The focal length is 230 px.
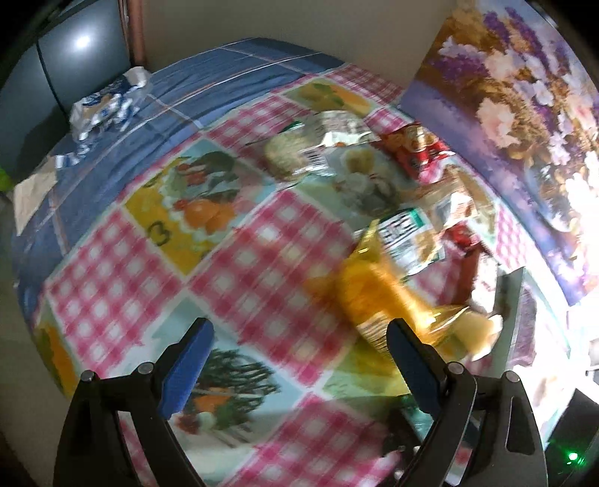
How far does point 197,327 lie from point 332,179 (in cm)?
18.3

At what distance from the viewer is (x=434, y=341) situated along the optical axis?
0.446 ft

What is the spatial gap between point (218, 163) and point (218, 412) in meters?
0.222

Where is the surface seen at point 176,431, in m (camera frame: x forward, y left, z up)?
(0.117, 0.092, -0.131)

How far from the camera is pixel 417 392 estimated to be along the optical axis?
0.235 feet

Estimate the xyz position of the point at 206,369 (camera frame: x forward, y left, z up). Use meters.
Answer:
(0.142, 0.067, -0.082)

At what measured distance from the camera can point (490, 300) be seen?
167 mm

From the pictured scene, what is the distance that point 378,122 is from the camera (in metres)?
0.272

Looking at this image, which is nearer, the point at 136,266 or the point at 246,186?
the point at 136,266

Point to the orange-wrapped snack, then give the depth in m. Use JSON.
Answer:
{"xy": [378, 296], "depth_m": 0.135}

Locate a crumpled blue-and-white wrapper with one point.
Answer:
(109, 105)

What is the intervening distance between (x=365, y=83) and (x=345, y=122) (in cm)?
20.2

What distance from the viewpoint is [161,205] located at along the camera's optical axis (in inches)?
7.25

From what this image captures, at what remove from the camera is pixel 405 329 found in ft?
0.314

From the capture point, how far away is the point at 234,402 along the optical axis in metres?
0.136

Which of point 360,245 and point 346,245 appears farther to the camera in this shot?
point 346,245

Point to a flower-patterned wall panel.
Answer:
[524,124]

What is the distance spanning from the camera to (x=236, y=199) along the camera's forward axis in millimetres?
196

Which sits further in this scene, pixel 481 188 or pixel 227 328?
pixel 481 188

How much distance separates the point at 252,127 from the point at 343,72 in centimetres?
26.4
